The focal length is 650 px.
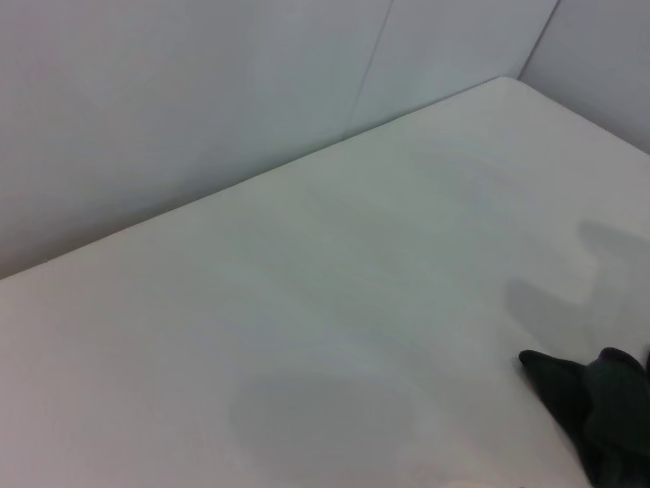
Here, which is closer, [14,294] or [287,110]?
[14,294]

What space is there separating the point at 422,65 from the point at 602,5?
0.966ft

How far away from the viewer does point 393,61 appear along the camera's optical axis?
593 mm

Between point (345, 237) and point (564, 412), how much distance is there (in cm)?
19.2

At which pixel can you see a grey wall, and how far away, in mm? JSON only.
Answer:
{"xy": [195, 95], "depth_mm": 422}

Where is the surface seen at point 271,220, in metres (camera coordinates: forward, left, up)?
(0.486, 0.040, 0.018)

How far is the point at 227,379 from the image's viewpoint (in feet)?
1.202

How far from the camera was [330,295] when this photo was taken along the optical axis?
44.4cm

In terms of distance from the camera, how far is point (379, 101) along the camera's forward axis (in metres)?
0.622

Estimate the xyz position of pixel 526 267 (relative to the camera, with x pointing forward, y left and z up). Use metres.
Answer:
(0.538, -0.164, -0.019)

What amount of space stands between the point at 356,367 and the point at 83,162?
0.670 ft

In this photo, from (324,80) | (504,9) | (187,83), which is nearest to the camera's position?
(187,83)

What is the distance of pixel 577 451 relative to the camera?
0.405m

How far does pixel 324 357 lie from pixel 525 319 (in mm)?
173

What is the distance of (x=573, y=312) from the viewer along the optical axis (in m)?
0.511

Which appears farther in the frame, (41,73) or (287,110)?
(287,110)

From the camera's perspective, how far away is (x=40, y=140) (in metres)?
0.353

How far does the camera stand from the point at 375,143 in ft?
2.031
